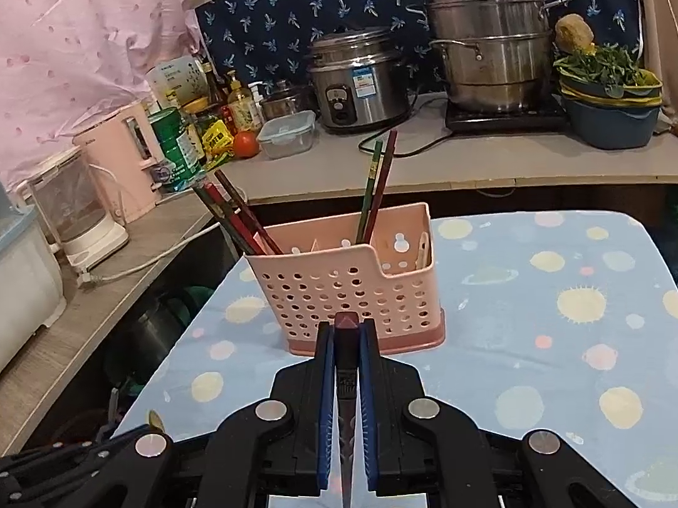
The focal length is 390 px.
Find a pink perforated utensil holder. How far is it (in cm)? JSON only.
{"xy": [322, 274], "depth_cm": 37.2}
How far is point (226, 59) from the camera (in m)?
1.264
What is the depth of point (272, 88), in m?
1.323
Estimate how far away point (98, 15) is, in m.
0.791
